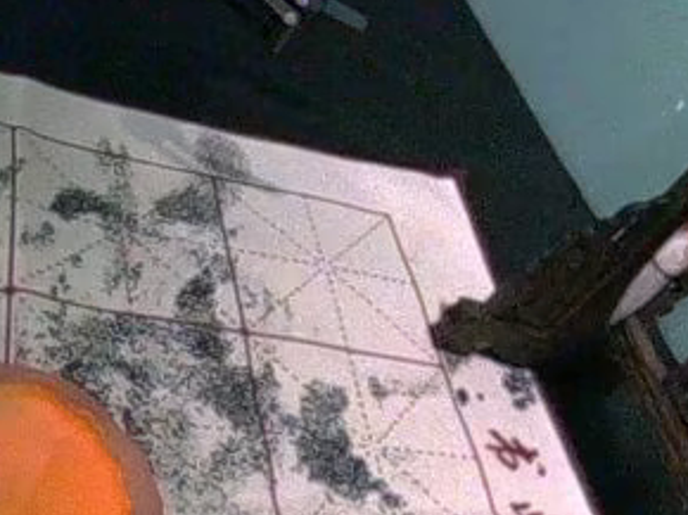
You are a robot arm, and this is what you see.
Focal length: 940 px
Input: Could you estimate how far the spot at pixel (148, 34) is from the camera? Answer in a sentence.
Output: The depth at the spot at pixel (148, 34) is 51.4 centimeters.
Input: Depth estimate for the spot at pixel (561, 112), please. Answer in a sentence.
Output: The spot at pixel (561, 112) sits 64.9 centimeters from the camera.
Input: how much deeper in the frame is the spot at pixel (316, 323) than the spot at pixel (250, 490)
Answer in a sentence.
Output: In this image, the spot at pixel (316, 323) is behind the spot at pixel (250, 490) by roughly 8.1 centimeters.
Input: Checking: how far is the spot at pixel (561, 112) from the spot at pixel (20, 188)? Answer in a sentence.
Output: A string stretched from the spot at pixel (561, 112) to the spot at pixel (20, 188) would measure 38.5 centimeters.
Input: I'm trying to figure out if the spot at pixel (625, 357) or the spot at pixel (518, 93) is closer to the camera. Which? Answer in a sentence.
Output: Of the spot at pixel (625, 357) and the spot at pixel (518, 93), the camera is closer to the spot at pixel (625, 357).
